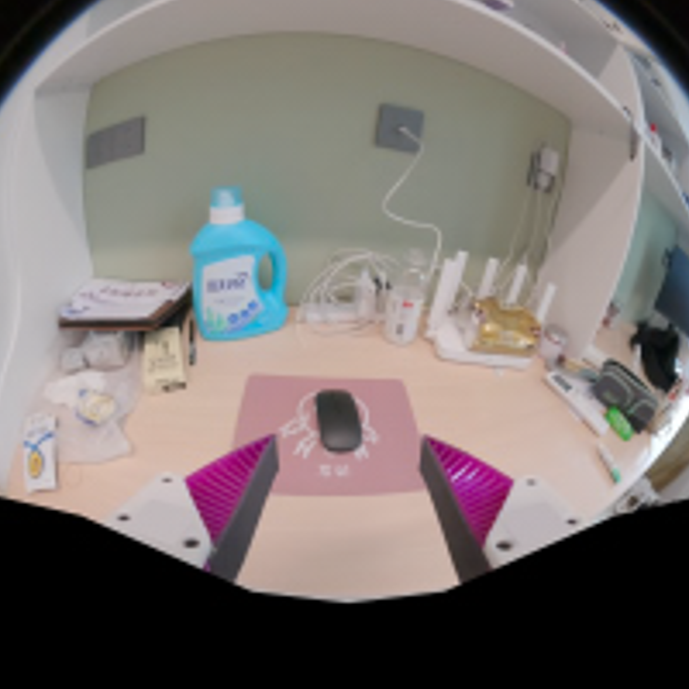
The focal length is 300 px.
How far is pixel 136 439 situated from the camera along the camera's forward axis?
343mm

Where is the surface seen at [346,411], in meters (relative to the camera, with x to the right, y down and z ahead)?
(0.002, 0.094, 0.416)

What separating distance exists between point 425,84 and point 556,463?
0.729 m

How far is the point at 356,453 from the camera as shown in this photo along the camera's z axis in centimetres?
38.9

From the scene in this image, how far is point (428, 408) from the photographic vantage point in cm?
46.6

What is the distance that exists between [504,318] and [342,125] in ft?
1.581

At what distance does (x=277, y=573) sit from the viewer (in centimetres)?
24.4

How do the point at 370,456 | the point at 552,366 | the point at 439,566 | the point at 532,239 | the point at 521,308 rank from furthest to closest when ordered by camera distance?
the point at 532,239 > the point at 552,366 > the point at 521,308 > the point at 370,456 > the point at 439,566

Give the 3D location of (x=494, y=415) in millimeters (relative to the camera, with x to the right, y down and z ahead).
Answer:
(255, 123, 461)

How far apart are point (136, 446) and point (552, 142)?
1.039 meters

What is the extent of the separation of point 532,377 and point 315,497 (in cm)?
49.5

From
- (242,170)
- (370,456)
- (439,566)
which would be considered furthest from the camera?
(242,170)

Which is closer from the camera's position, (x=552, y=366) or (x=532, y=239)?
(x=552, y=366)

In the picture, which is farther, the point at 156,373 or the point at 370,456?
the point at 156,373

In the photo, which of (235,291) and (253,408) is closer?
(253,408)

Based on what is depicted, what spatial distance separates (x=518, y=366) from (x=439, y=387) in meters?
0.204

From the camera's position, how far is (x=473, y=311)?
0.534m

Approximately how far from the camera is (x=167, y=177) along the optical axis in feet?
1.487

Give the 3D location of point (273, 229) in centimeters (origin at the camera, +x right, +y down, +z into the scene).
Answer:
(-14.2, -22.9, 56.0)

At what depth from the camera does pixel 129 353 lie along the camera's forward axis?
0.456 m

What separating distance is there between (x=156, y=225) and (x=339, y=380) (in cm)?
49.6

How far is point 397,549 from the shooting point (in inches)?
11.05

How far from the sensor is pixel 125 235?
50.4cm
